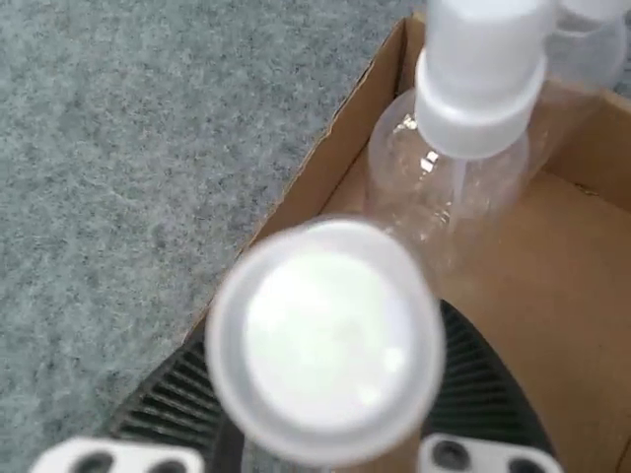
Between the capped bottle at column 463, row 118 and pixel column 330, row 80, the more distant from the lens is pixel column 330, row 80.
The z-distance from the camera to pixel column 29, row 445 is 18.1 centimetres.
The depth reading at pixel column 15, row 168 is 22.7 centimetres.
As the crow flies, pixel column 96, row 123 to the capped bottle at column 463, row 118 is 21.1 centimetres.
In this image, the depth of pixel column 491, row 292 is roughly 19.1 centimetres.
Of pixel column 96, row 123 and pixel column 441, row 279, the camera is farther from pixel column 96, row 123.
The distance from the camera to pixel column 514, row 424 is 8.4 centimetres.
